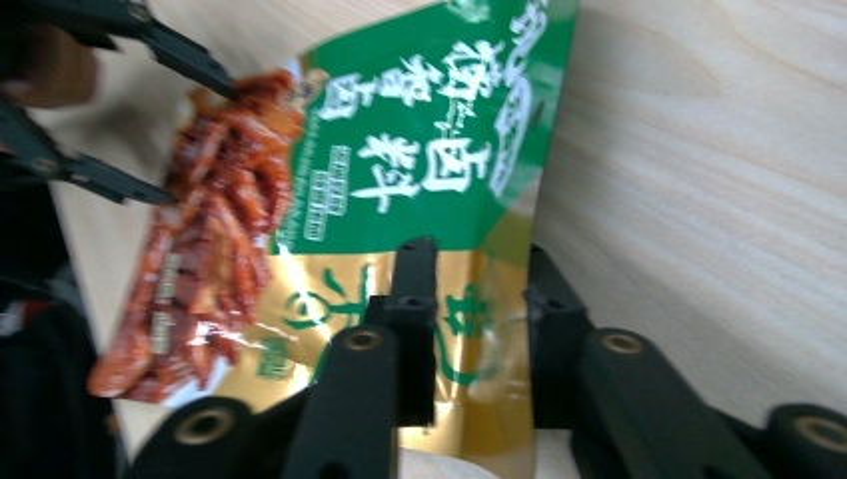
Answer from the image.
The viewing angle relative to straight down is 33 degrees.
